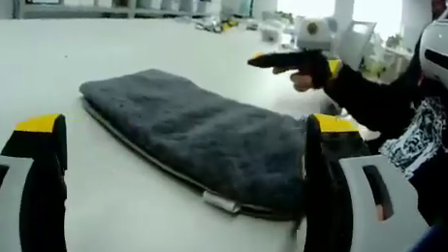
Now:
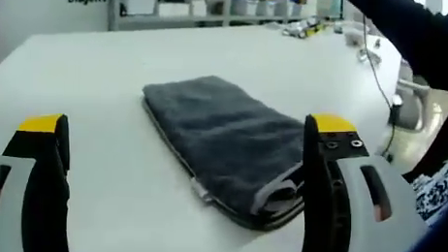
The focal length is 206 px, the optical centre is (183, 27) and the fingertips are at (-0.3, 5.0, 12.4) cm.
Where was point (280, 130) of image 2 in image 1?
[258, 121]
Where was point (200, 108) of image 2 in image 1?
[161, 106]
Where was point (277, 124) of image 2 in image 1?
[252, 115]
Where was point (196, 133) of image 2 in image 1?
[181, 135]
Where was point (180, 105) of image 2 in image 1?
[138, 104]
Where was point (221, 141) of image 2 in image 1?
[214, 142]
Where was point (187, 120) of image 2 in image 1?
[159, 121]
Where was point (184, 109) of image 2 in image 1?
[145, 108]
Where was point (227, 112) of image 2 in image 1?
[195, 108]
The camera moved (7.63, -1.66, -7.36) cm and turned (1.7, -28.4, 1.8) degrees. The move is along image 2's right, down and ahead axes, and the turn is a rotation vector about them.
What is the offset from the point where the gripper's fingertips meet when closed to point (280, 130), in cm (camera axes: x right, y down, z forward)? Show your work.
Same point in image 1: (258, 121)
Lens distortion: noticeable, but triangulation still works here
Without the rotation = (258, 121) rotated by (-1.7, 28.4, -1.8) degrees = (424, 165)
Parallax in x = 424 - 280 = 144 px
Pixels from centre = 424 - 183 = 241 px
Depth = (focal length · move right - pixels from centre · move ahead) / parallax = (206 · 7.63 - 241 · (-7.36)) / 144 = (1571.78 - (-1773.76)) / 144 = 3345.54 / 144 = 23.2 cm
Right of the camera ≈ 13.2 cm
Down from the camera ≈ 14.0 cm
Offset = (right, down, depth) - fingertips = (13.2, 14.0, 23.2) - (-0.3, 5.0, 12.4) = (13.5, 9.0, 10.8) cm
Would the fingertips close on that exact spot? no
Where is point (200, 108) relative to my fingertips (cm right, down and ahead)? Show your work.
Same point in image 1: (161, 106)
Lens distortion: small
Without the rotation = (161, 106) rotated by (-1.7, 28.4, -1.8) degrees = (271, 119)
Parallax in x = 271 - 200 = 71 px
Pixels from centre = 271 - 183 = 88 px
Depth = (focal length · move right - pixels from centre · move ahead) / parallax = (206 · 7.63 - 88 · (-7.36)) / 71 = (1571.78 - (-647.68)) / 71 = 2219.46 / 71 = 31.3 cm
Right of the camera ≈ 2.6 cm
Down from the camera ≈ 13.0 cm
Offset = (right, down, depth) - fingertips = (2.6, 13.0, 31.3) - (-0.3, 5.0, 12.4) = (2.9, 8.0, 18.9) cm
Would the fingertips close on that exact spot? no
